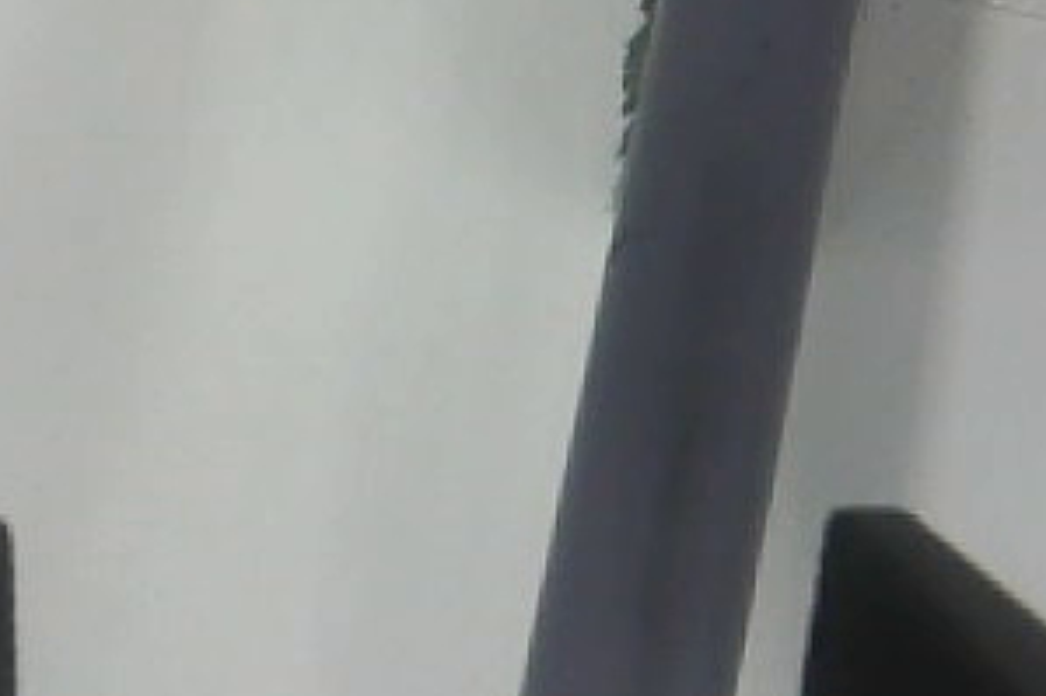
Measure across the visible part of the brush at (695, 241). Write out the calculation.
Real size ≈ 2.6 cm
Edges: (618, 227), (810, 263)
Size in pixels = sqrt((810 - 618)^2 + (263 - 227)^2) = 195 px
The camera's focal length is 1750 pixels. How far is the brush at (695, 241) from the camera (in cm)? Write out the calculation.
Distance = focal length * real size / size in pixels = 1750 * 2.6 / 195 = 23.3 cm
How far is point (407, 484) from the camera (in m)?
0.369
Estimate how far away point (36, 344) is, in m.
0.383
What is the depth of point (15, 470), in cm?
38.4
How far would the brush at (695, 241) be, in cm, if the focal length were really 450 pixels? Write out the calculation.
Distance = focal length * real size / size in pixels = 450 * 2.6 / 195 = 6.0 cm
